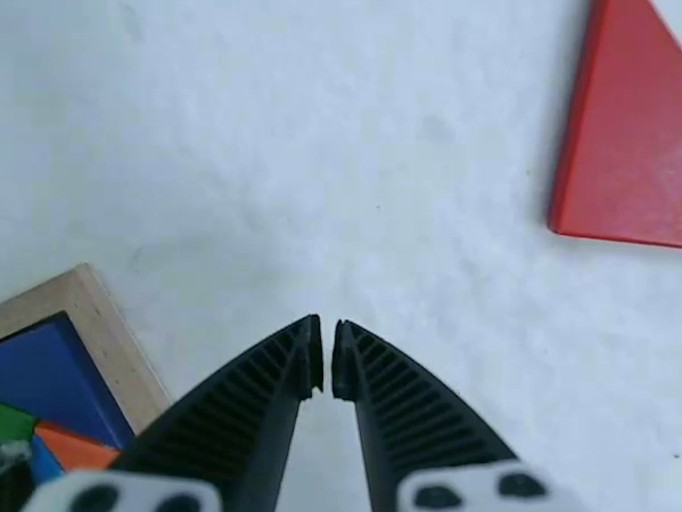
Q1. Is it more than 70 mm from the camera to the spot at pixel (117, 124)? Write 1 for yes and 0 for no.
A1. 1

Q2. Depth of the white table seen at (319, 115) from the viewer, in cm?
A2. 14 cm

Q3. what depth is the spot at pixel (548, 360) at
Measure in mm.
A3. 151 mm

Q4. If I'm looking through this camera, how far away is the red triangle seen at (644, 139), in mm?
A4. 124 mm

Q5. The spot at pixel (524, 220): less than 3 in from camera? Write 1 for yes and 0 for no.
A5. 0

